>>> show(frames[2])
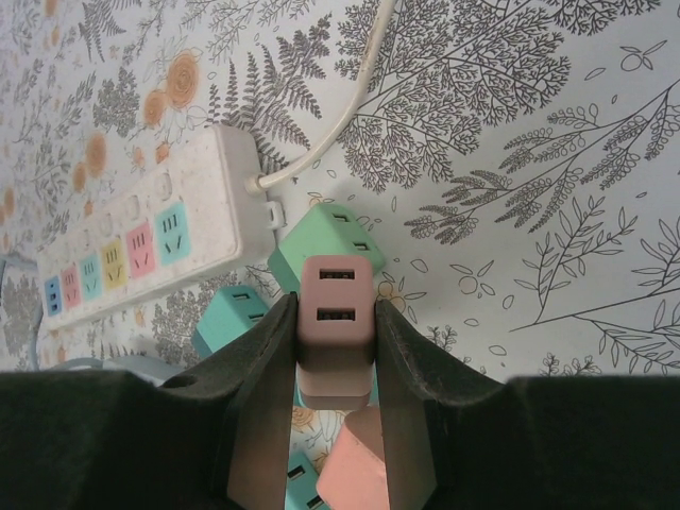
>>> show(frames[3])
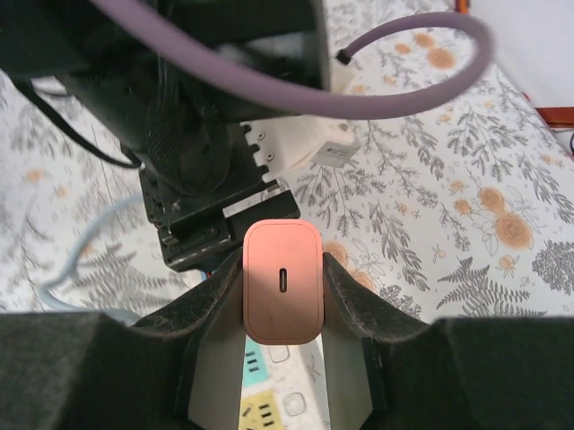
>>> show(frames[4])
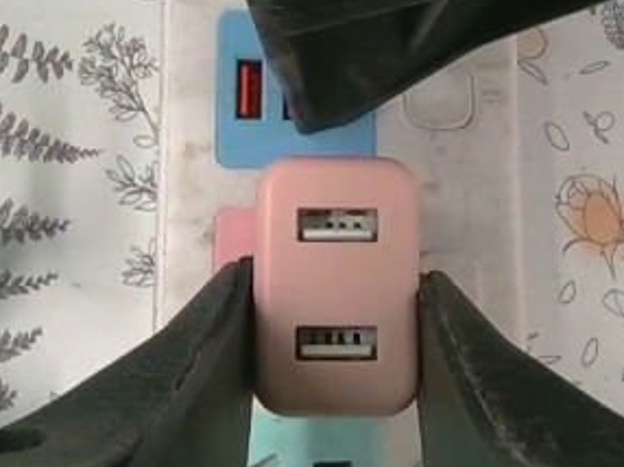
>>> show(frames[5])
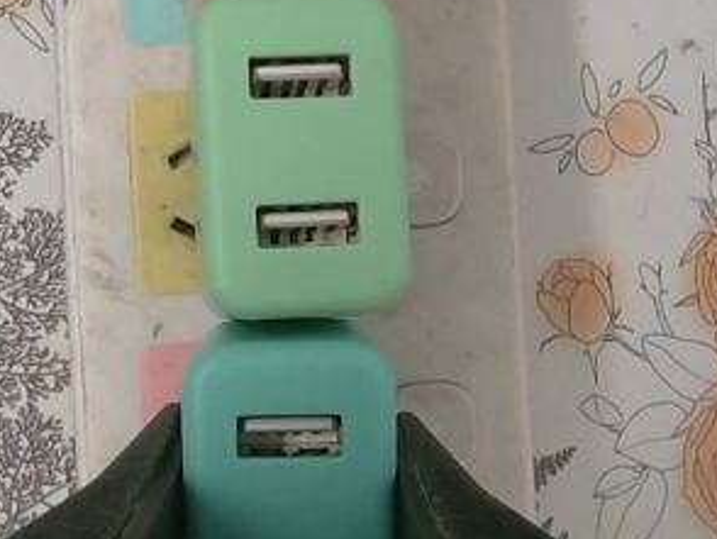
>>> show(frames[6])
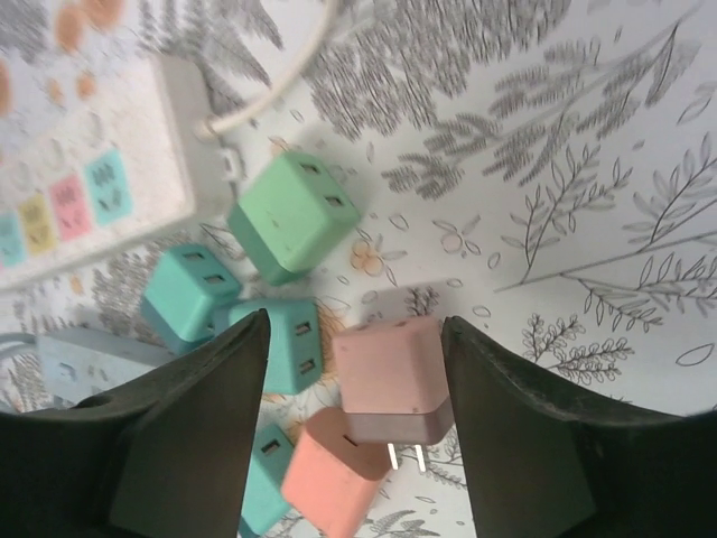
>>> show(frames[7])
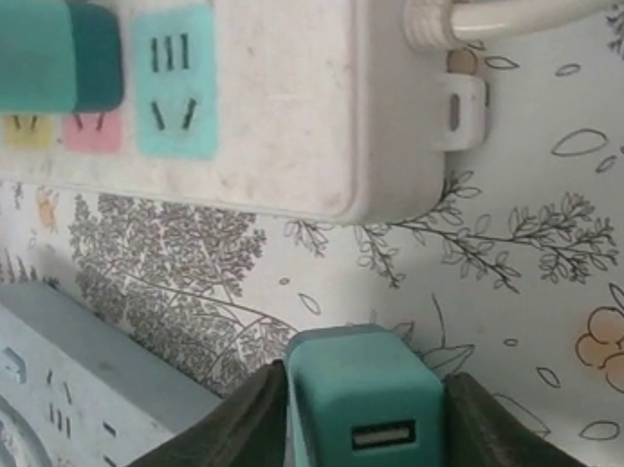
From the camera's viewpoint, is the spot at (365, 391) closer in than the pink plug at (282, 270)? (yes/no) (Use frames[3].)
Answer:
Yes
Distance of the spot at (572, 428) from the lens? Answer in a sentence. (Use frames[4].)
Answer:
The spot at (572, 428) has a depth from the camera of 8.0 cm.
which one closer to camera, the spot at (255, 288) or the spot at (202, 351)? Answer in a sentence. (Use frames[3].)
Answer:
Between the spot at (255, 288) and the spot at (202, 351), the lens is nearest to the spot at (202, 351).
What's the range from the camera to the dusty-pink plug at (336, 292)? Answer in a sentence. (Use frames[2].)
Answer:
In camera coordinates, the dusty-pink plug at (336, 292) has a depth of 13.9 cm.
